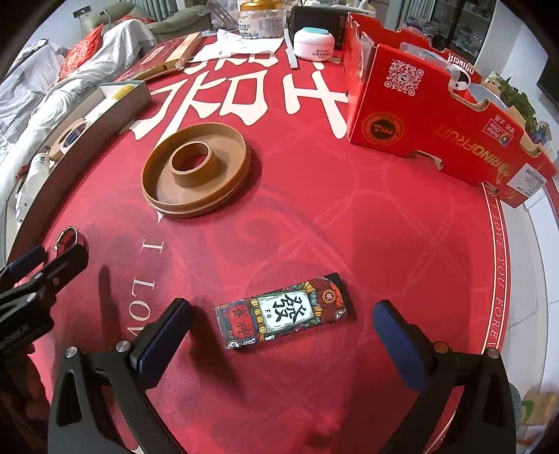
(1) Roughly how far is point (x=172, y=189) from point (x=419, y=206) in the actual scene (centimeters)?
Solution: 18.5 centimeters
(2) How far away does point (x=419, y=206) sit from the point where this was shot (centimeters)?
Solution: 13.9 centimeters
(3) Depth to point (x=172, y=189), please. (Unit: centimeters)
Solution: 14.0 centimeters
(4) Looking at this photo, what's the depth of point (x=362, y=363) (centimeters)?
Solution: 9.9 centimeters
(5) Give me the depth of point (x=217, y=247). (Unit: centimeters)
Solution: 12.5 centimeters
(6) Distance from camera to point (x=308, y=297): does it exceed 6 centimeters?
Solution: yes
